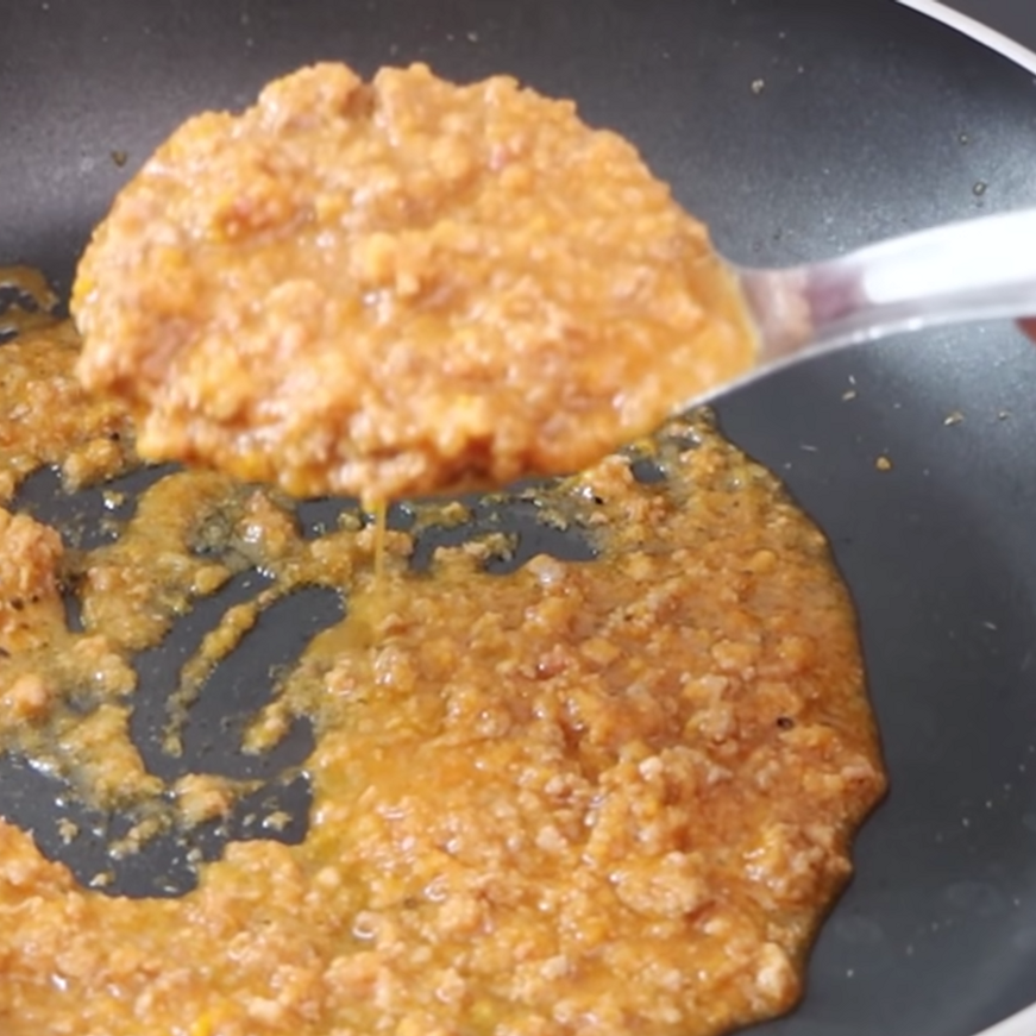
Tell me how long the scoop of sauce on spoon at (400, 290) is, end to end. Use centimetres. 8.1 centimetres.
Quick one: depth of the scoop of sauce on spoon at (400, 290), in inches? 13.9 inches.
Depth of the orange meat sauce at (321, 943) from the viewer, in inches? 14.8 inches.
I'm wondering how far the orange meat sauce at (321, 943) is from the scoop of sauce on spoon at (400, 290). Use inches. 3.3 inches.
